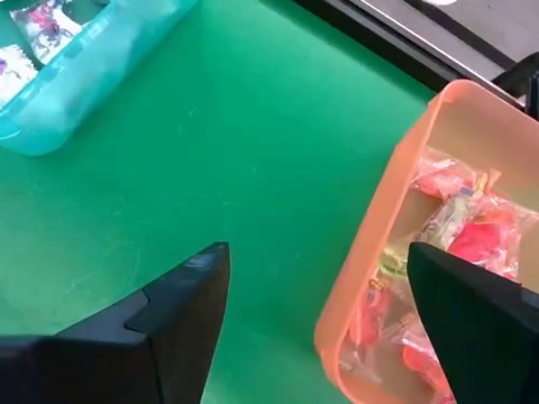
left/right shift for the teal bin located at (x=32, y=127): Left by 0.140 m.
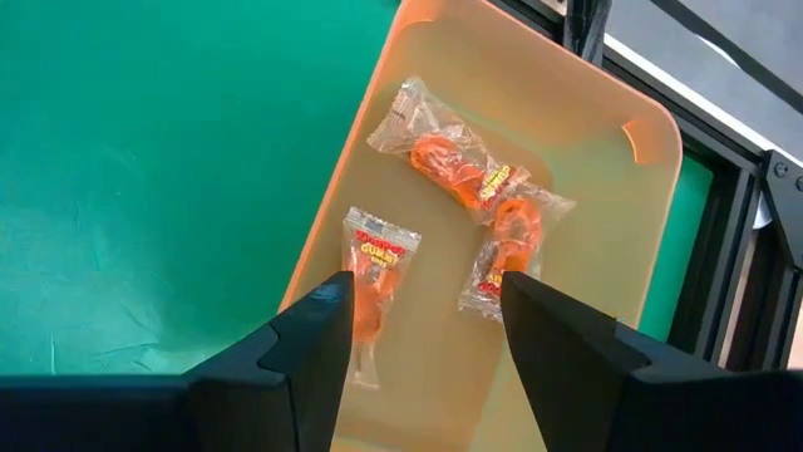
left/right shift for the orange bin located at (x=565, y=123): Right by 0.067 m.
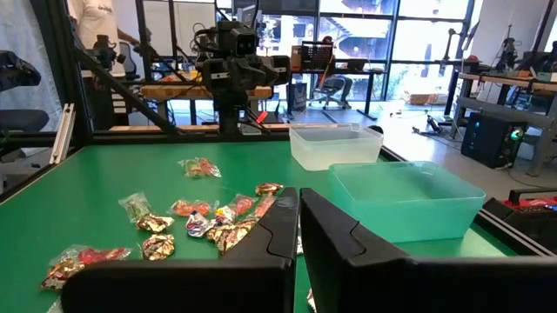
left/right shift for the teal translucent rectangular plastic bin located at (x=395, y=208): Right by 0.132 m.
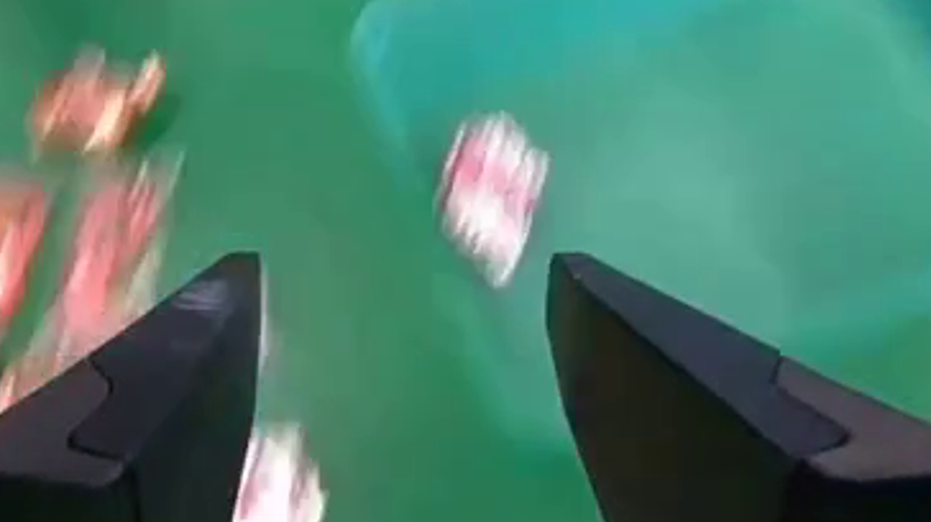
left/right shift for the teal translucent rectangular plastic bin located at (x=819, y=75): Right by 0.146 m.
